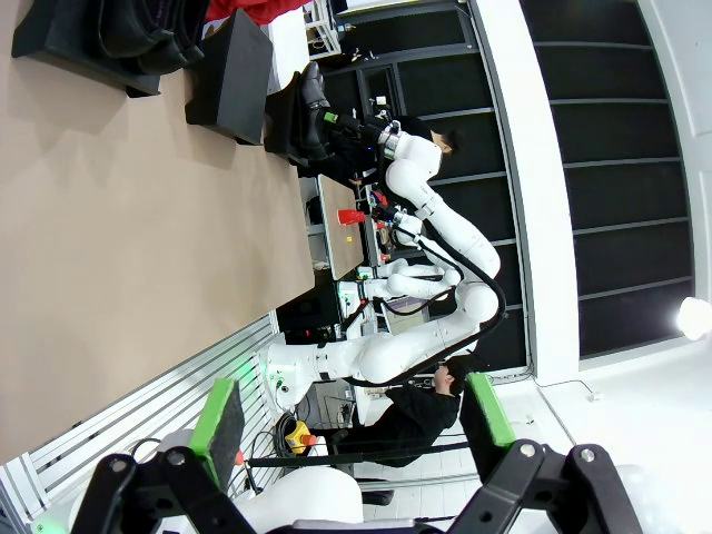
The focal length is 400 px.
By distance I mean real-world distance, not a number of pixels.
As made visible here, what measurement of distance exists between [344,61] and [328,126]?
4603 millimetres

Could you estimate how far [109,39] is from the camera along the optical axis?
312mm

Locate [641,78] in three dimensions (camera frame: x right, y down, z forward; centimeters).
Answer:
(362.5, -247.0, 376.4)

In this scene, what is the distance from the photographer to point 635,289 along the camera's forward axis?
13.720 feet

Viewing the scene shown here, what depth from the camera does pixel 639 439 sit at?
2740mm

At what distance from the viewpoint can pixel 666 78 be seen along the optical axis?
356.1cm

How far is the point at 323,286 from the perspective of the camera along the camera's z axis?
221.0 cm

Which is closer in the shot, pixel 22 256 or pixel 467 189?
pixel 22 256

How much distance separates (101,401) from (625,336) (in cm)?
543.4

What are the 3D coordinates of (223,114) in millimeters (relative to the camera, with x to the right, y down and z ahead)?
(-237, -285, 659)

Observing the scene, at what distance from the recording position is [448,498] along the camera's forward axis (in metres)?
2.701

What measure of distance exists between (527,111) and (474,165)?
3.182 ft

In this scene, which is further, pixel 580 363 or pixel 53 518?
pixel 580 363

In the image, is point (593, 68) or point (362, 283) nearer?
point (362, 283)

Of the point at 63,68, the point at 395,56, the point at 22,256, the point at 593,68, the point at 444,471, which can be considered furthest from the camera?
the point at 395,56

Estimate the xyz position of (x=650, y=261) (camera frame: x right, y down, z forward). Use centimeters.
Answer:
(368.2, -13.9, 410.1)

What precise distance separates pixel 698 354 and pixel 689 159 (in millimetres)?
2448

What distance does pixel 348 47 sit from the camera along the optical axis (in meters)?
4.955

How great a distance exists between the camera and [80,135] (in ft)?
1.269

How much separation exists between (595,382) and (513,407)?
1.090 metres

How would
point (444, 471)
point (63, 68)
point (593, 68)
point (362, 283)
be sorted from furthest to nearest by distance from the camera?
point (593, 68), point (444, 471), point (362, 283), point (63, 68)

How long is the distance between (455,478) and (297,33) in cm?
317.3

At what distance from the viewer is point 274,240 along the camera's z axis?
3.378 feet
